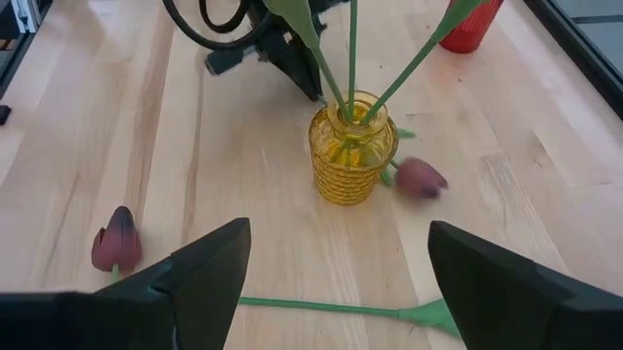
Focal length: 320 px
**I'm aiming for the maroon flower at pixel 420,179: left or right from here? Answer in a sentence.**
Relative to my fingers, the maroon flower at pixel 420,179 is on my right.

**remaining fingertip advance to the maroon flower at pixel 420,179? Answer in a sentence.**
Looking down the gripper's axis, the fingertips are behind the maroon flower at pixel 420,179 by 0.184 meters.

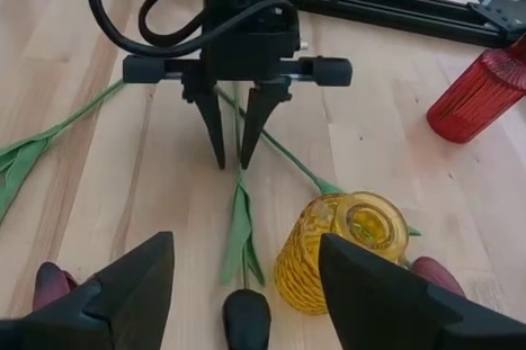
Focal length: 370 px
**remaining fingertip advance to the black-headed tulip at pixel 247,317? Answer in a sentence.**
Looking down the gripper's axis, the fingertips are behind the black-headed tulip at pixel 247,317 by 0.105 meters.

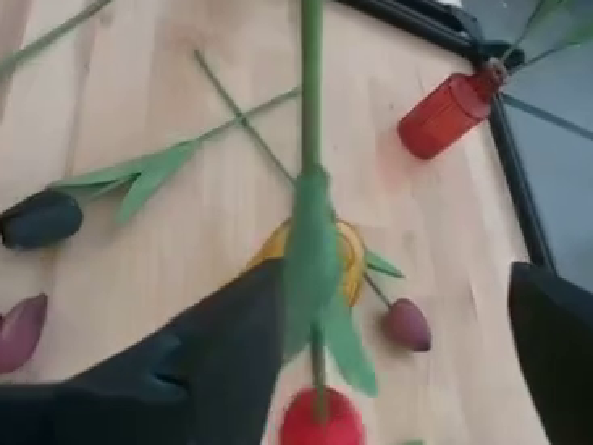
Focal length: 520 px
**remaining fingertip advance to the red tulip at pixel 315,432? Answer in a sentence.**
Looking down the gripper's axis, the fingertips are behind the red tulip at pixel 315,432 by 0.059 meters.

